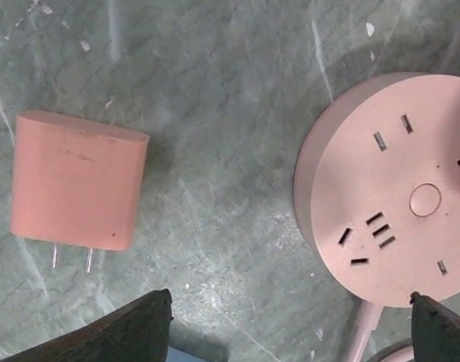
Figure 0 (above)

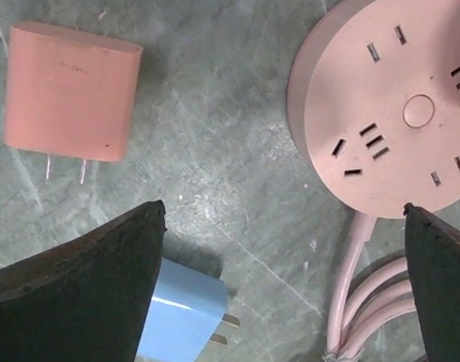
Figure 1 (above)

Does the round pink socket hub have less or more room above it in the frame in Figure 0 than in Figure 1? more
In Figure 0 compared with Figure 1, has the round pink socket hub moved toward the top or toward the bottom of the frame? toward the bottom
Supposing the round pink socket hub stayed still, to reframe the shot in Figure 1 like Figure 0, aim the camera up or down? up
